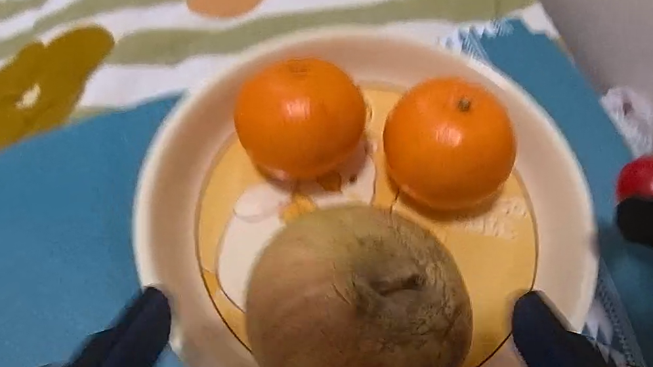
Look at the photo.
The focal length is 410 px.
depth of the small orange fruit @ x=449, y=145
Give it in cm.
15.6cm
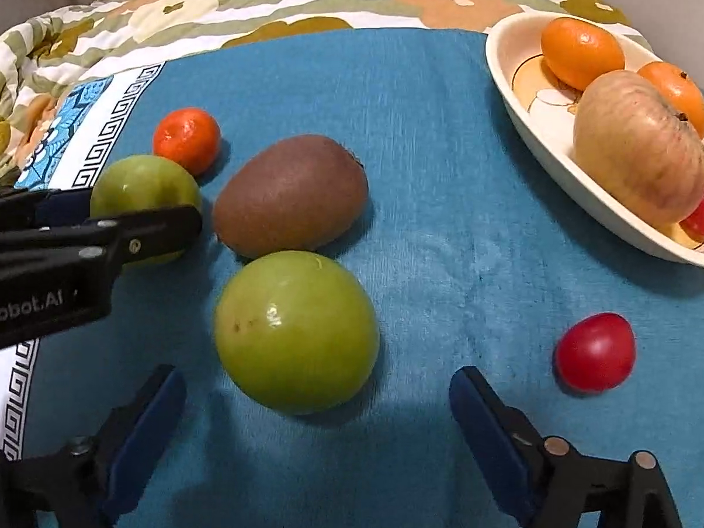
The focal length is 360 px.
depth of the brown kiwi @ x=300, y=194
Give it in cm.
12.9cm
